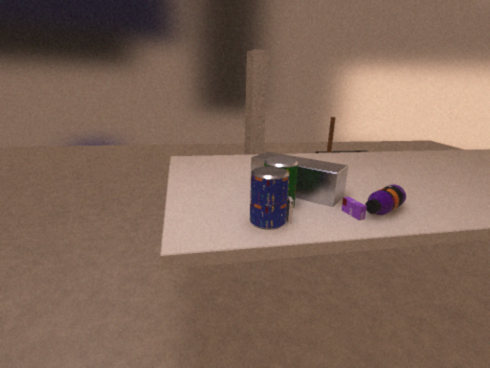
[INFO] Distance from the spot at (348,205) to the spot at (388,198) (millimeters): 81
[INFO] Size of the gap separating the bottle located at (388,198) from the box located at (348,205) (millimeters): 10
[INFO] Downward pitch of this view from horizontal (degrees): 19
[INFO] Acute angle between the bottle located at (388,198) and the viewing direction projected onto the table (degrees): 48
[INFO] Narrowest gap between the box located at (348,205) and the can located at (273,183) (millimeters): 149
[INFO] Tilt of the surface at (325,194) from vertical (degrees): 0
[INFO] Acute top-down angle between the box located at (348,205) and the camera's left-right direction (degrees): 67
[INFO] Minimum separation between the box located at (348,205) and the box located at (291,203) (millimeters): 135
